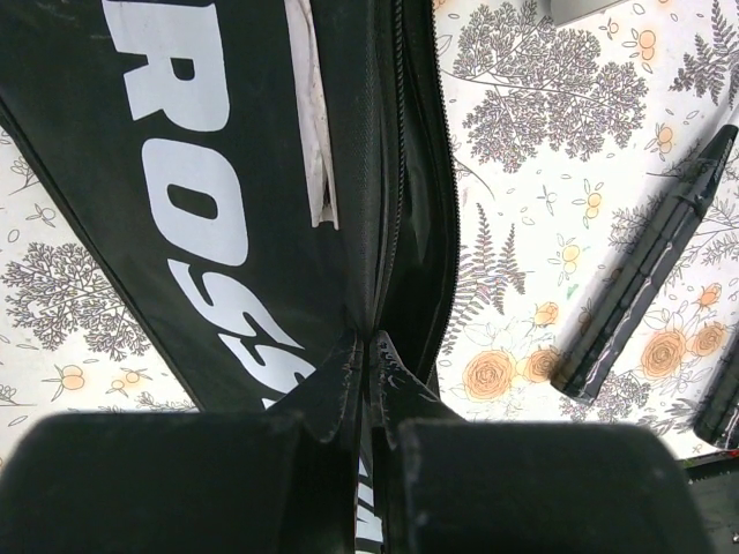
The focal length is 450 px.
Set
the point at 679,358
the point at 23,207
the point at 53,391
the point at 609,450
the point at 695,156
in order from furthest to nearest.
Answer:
1. the point at 679,358
2. the point at 695,156
3. the point at 53,391
4. the point at 23,207
5. the point at 609,450

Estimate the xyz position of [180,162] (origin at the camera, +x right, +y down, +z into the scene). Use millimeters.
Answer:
(-81, -51, 190)

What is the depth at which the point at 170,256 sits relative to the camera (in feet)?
0.710

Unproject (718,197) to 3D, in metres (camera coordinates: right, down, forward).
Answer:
(0.243, -0.058, 0.311)

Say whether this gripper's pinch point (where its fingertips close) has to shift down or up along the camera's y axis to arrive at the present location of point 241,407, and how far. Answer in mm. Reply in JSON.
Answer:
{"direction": "down", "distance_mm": 53}

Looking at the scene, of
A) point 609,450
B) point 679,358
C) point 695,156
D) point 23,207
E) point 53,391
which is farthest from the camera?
point 679,358

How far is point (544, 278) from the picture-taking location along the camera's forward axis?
0.975 feet

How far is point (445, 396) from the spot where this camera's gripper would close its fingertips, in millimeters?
177

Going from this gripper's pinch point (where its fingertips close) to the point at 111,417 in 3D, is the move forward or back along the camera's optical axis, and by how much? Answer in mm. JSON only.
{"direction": "back", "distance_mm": 115}

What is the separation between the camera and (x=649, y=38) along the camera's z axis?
26.4 cm

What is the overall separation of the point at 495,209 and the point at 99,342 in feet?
0.784

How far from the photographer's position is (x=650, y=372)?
1.134ft

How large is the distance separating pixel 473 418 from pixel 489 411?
12 millimetres

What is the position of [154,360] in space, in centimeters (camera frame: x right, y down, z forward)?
(-12.3, 4.5, 25.3)

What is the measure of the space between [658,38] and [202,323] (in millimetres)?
310

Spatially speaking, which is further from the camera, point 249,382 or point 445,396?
point 445,396

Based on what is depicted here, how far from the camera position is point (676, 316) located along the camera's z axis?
1.098ft

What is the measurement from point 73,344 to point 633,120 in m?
0.353

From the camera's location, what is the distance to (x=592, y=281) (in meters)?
0.307

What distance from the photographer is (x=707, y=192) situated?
0.280m

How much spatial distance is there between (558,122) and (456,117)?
0.065m

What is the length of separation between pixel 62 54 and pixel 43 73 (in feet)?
0.044

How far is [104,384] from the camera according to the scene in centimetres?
25.1

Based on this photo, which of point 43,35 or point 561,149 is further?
point 561,149

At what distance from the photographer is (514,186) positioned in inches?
10.72

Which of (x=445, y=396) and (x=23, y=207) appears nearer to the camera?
(x=23, y=207)

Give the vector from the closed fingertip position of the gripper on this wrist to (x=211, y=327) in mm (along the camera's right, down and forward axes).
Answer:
(-81, 5, 84)
